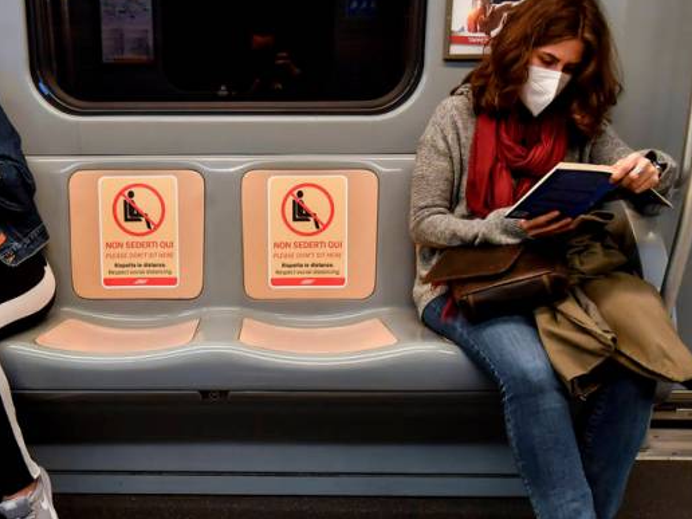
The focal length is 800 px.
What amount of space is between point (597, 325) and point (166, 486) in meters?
1.31

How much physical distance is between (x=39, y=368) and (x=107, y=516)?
1.78ft

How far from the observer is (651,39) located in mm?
2481

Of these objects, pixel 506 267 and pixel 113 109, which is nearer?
pixel 506 267

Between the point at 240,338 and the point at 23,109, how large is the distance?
1012 mm

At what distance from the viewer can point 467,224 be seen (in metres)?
2.09

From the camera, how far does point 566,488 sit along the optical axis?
6.08 feet

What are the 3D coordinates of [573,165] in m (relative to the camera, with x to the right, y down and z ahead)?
(0.49, -0.20, 1.83)

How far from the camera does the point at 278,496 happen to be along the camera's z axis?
238 centimetres

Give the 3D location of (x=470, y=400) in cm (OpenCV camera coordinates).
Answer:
(32, 37, 212)

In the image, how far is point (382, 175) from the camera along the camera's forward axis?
2.45 metres

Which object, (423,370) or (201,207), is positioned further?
(201,207)

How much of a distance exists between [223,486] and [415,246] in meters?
0.93

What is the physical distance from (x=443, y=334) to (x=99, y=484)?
43.9 inches

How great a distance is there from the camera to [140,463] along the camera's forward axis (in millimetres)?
2316

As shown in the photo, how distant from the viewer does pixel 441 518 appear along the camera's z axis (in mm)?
2319

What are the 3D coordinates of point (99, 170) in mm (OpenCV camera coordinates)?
(-754, -272, 2389)

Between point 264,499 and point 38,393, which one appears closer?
point 38,393

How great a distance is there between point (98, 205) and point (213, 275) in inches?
16.2

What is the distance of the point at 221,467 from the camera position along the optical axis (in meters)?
2.35

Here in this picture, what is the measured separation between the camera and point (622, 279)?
2.03m
